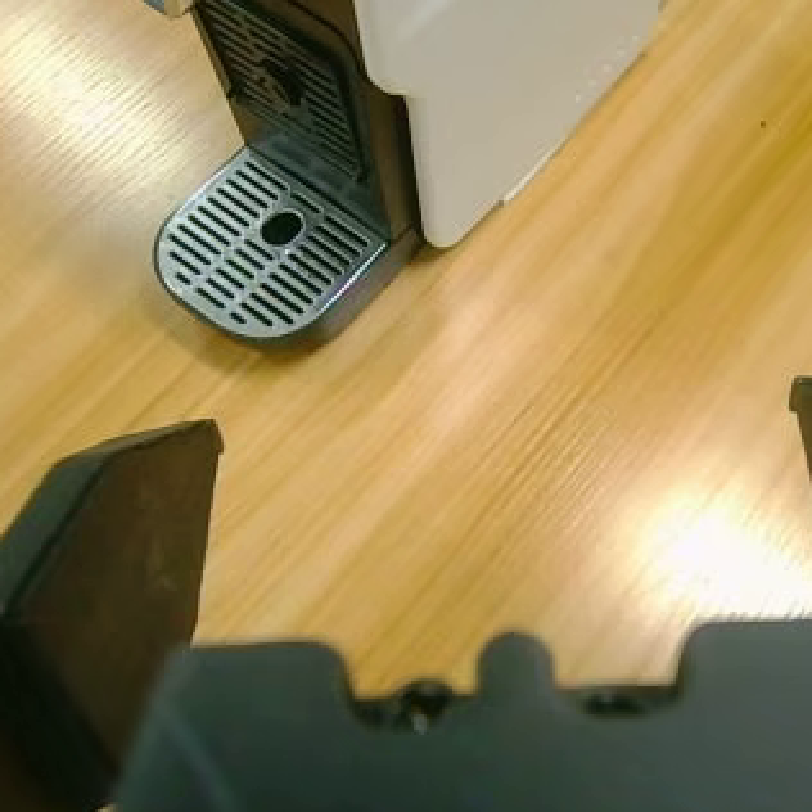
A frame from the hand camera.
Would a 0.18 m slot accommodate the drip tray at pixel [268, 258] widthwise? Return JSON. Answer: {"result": true}
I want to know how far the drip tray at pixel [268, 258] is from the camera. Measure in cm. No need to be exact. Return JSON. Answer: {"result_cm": 33}
